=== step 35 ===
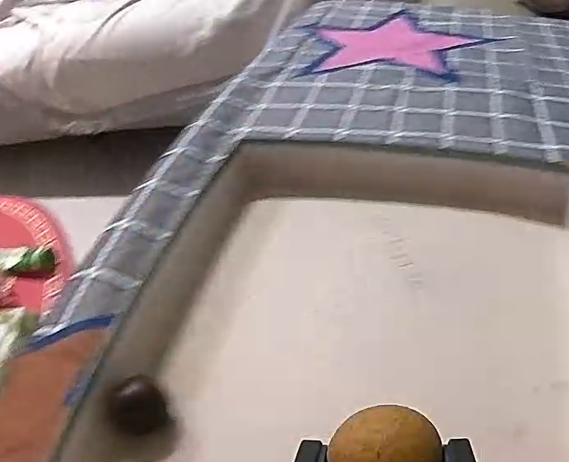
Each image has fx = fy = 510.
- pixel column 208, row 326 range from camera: 9.7 inches.
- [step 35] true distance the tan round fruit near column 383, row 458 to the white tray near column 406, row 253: 7.0 inches.
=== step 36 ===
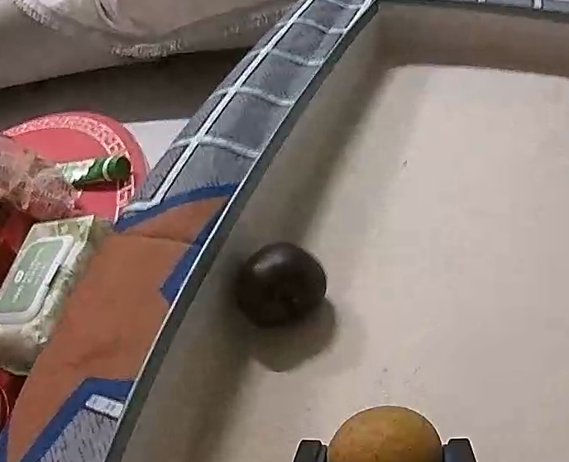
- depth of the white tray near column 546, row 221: 6.5 inches.
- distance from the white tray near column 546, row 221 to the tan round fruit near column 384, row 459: 4.4 inches.
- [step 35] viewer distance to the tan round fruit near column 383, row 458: 3.9 inches.
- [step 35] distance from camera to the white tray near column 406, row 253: 10.4 inches.
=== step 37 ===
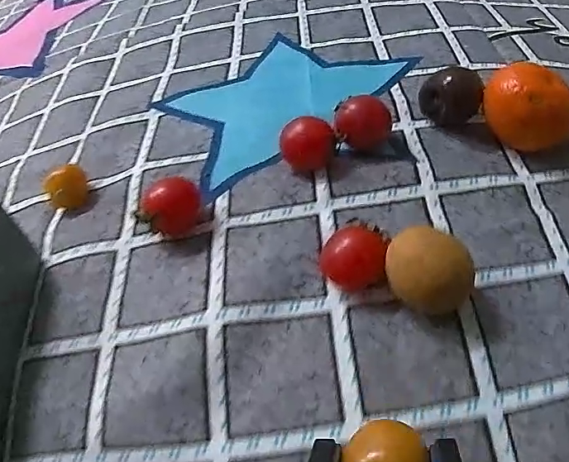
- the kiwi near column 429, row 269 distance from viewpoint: 5.4 inches.
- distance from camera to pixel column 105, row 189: 8.6 inches.
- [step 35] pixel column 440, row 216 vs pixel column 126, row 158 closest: Pixel column 440, row 216.
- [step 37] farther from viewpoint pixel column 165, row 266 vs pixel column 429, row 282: Pixel column 165, row 266.
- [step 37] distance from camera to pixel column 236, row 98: 9.7 inches.
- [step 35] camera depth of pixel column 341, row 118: 15.7 inches.
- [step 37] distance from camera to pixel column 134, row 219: 7.9 inches.
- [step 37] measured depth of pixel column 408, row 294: 5.5 inches.
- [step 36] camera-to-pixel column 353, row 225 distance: 7.3 inches.
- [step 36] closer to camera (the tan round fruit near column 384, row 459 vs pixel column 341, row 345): The tan round fruit near column 384, row 459.
